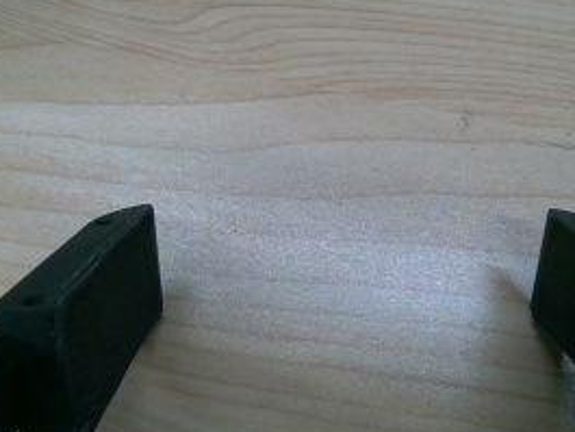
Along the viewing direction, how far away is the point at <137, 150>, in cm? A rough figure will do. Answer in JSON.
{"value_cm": 12}

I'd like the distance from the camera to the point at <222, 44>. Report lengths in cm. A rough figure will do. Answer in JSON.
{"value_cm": 14}

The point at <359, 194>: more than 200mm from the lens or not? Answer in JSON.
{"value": false}

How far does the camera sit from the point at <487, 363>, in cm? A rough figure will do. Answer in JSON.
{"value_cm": 9}

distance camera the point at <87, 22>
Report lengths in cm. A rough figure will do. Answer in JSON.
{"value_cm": 14}

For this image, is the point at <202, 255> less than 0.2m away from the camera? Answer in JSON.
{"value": true}

